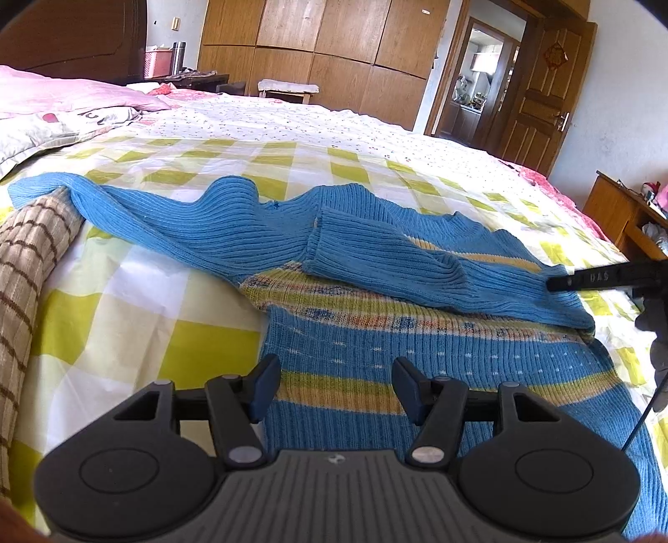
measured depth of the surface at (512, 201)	57.4 centimeters
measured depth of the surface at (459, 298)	21.8 centimeters
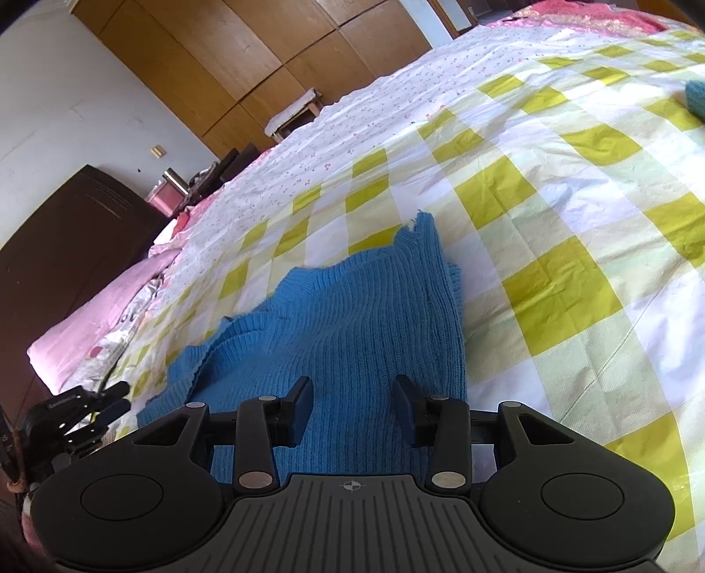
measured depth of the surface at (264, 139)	194.5 centimeters
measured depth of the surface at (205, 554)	3.5 centimeters
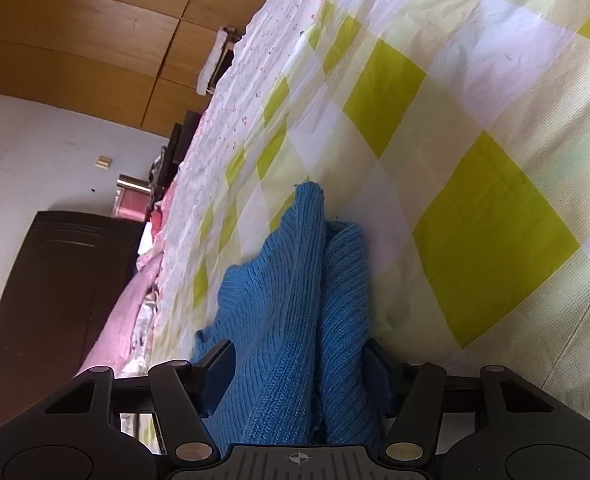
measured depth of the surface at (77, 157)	182.3 centimeters
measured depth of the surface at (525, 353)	8.5 centimeters
